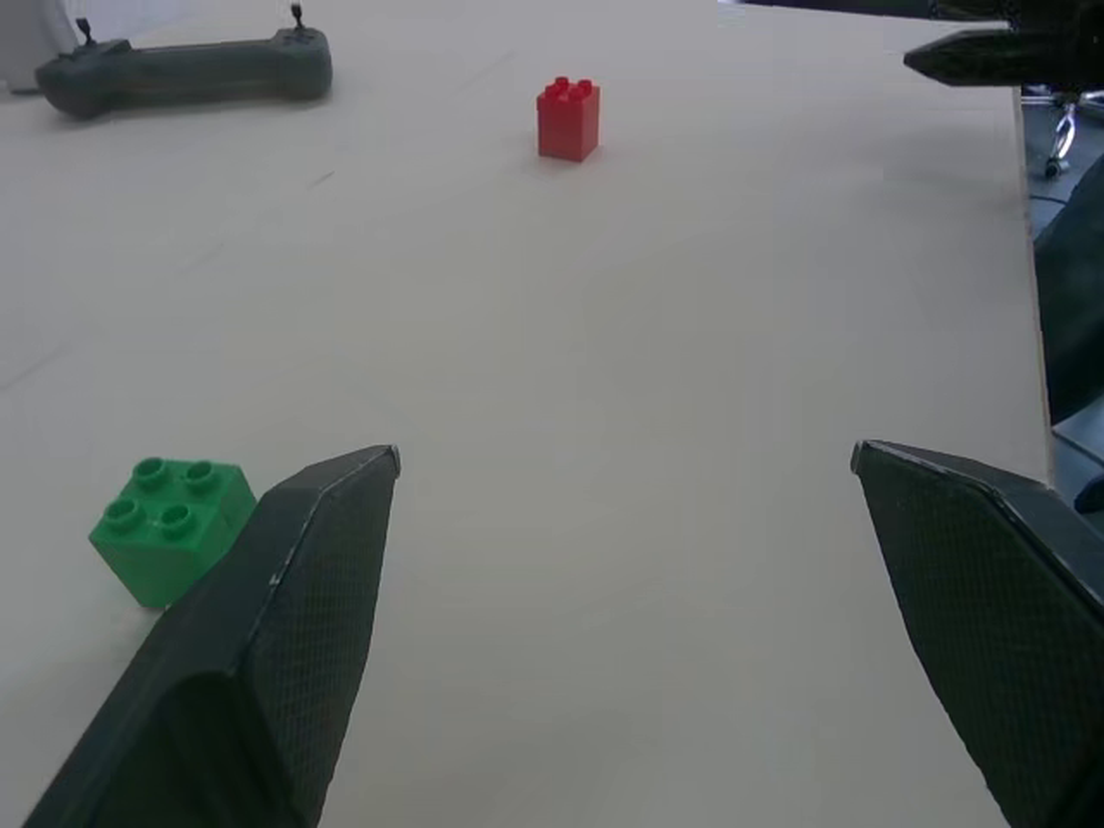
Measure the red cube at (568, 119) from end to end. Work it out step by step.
Physical size ≈ 3.4 cm
Edge pixels: (539, 118), (598, 121)
Size in pixels = sqrt((598 - 539)^2 + (121 - 118)^2) = 59 px
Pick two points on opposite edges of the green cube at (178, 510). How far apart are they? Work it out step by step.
Physical size ≈ 4.0 cm
Edge pixels: (116, 573), (224, 465)
Size in pixels = sqrt((224 - 116)^2 + (573 - 465)^2) = 153 px
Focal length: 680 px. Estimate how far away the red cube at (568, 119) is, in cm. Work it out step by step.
Depth = focal length * physical size / size in pixels = 680 * 3.4 / 59 = 39.2 cm
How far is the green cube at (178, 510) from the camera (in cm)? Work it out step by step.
Depth = focal length * physical size / size in pixels = 680 * 4.0 / 153 = 17.8 cm
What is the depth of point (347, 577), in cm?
7.7
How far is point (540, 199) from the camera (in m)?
0.373
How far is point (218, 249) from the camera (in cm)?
34.4
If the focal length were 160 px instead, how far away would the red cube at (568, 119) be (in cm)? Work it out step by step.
Depth = focal length * physical size / size in pixels = 160 * 3.4 / 59 = 9.2 cm
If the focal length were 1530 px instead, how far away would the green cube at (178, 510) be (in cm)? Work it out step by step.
Depth = focal length * physical size / size in pixels = 1530 * 4.0 / 153 = 40.0 cm
